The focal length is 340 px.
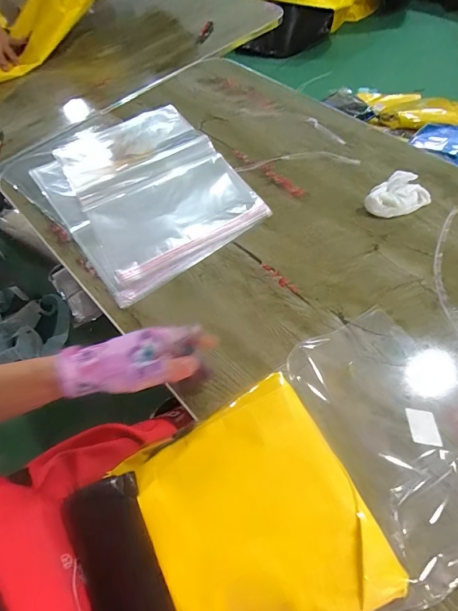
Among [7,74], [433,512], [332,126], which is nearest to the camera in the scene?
[433,512]

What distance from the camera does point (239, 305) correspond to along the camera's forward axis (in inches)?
19.14

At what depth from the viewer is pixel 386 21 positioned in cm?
196.9

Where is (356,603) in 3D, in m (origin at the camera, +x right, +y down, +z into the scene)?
(0.104, 0.243, 0.280)

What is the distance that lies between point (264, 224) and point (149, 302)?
0.224 metres

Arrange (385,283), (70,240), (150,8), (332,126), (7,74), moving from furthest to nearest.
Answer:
(150,8)
(7,74)
(332,126)
(70,240)
(385,283)

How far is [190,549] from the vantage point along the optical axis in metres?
0.284

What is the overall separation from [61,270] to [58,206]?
1.832 ft

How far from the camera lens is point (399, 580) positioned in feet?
0.967

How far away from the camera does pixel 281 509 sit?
296mm

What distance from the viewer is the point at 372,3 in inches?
75.71

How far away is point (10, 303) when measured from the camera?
1.045m

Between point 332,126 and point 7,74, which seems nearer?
point 332,126

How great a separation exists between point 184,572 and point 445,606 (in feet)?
0.783

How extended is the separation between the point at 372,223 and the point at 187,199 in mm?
308

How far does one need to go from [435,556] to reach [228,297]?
14.03 inches

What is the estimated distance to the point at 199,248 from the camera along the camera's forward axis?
54.6 centimetres

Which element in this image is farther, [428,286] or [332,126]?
[332,126]

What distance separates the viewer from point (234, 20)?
98.0 centimetres

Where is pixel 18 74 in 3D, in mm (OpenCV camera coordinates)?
(-526, -577, 857)

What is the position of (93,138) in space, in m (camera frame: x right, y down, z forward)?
(-0.275, -0.340, 0.697)

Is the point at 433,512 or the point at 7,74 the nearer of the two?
the point at 433,512

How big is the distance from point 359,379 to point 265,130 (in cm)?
52.8
